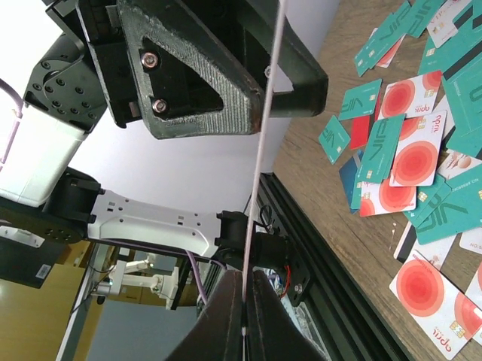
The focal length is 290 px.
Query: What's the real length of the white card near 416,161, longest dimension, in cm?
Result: 8.4 cm
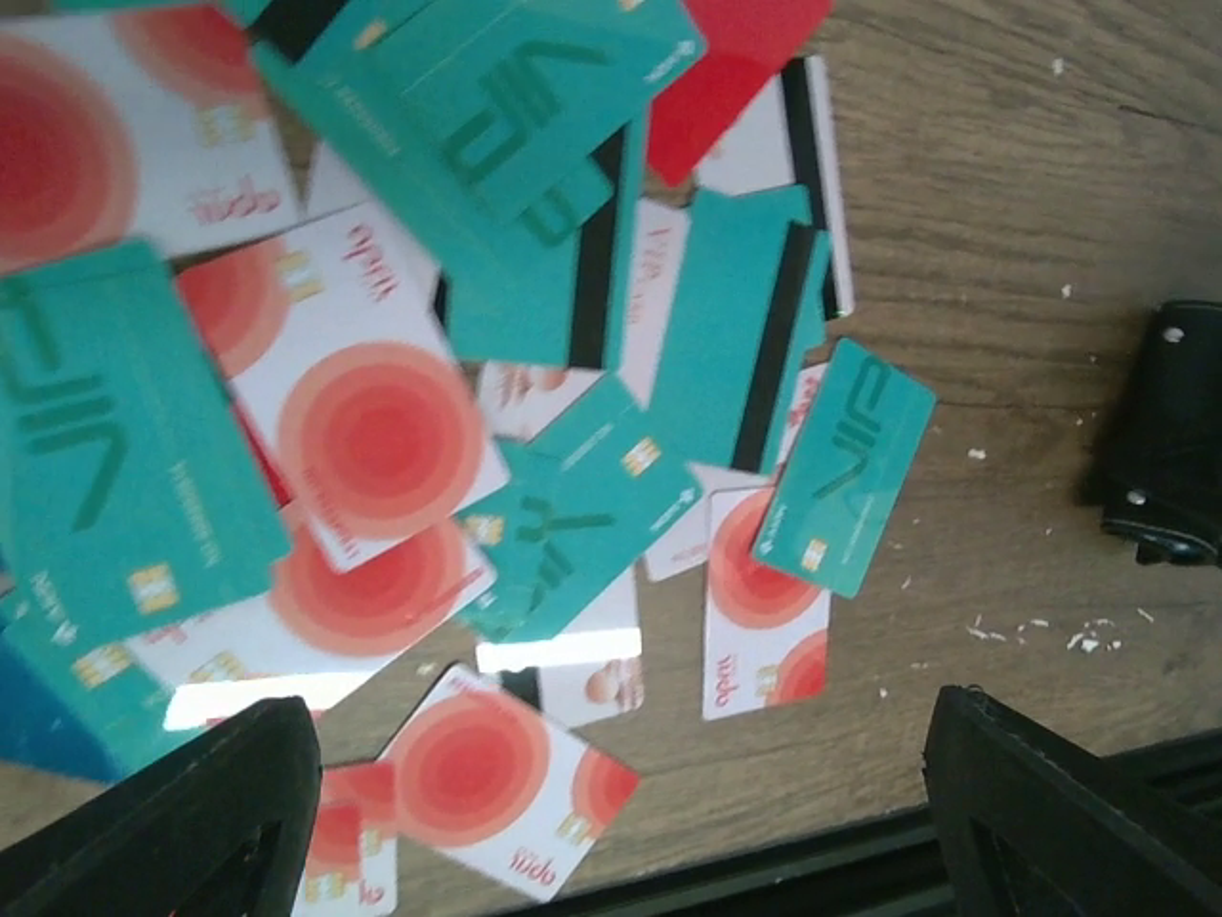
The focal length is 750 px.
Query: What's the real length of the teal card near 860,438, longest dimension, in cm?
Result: 8.5 cm
